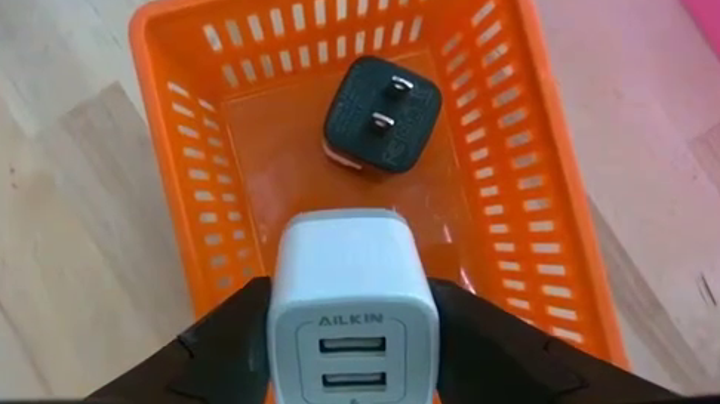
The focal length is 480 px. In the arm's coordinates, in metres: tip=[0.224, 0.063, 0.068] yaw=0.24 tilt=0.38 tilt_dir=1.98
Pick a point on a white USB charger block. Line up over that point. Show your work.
White USB charger block: at (351, 314)
Going straight down, the gripper lands at: (358, 301)
Offset right in the picture ≈ -0.002 m
Offset up in the picture ≈ 0.001 m
Picture right, in the arm's axes = (cos(yaw), sin(yaw)) = (cos(0.24), sin(0.24)) = (0.971, 0.238)
Picture up, in the arm's axes = (-sin(yaw), cos(yaw)) = (-0.238, 0.971)
Move = offset right × picture right + offset up × picture up = -0.002 × (0.971, 0.238) + 0.001 × (-0.238, 0.971) = (-0.002, 0.000) m
Target = tip + move = (0.224, 0.063) + (-0.002, 0.000) = (0.222, 0.063) m
Distance to move = √((-0.002)² + 0.000²) = 0.002 m
Lined up to begin with (within 0.02 m)? 0.002 < 0.02, so yes
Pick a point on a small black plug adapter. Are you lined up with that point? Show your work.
Small black plug adapter: at (388, 99)
Going straight down, the gripper lands at: (358, 301)
Offset right in the picture ≈ 0.011 m
Offset up in the picture ≈ 0.056 m
Picture right, in the arm's axes = (cos(yaw), sin(yaw)) = (cos(0.24), sin(0.24)) = (0.971, 0.238)
Picture up, in the arm's axes = (-sin(yaw), cos(yaw)) = (-0.238, 0.971)
Move = offset right × picture right + offset up × picture up = 0.011 × (0.971, 0.238) + 0.056 × (-0.238, 0.971) = (-0.003, 0.057) m
Target = tip + move = (0.224, 0.063) + (-0.003, 0.057) = (0.221, 0.120) m
Distance to move = √((-0.003)² + 0.057²) = 0.057 m
Lined up (within 0.02 m)? 0.057 ≥ 0.02, so no
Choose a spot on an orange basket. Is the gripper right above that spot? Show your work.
Orange basket: at (249, 45)
Going straight down, the gripper lands at: (358, 301)
Offset right in the picture ≈ -0.034 m
Offset up in the picture ≈ 0.075 m
Picture right, in the arm's axes = (cos(yaw), sin(yaw)) = (cos(0.24), sin(0.24)) = (0.971, 0.238)
Picture up, in the arm's axes = (-sin(yaw), cos(yaw)) = (-0.238, 0.971)
Move = offset right × picture right + offset up × picture up = -0.034 × (0.971, 0.238) + 0.075 × (-0.238, 0.971) = (-0.051, 0.065) m
Target = tip + move = (0.224, 0.063) + (-0.051, 0.065) = (0.173, 0.128) m
Distance to move = √((-0.051)² + 0.065²) = 0.083 m
Lined up (within 0.02 m)? 0.083 ≥ 0.02, so no
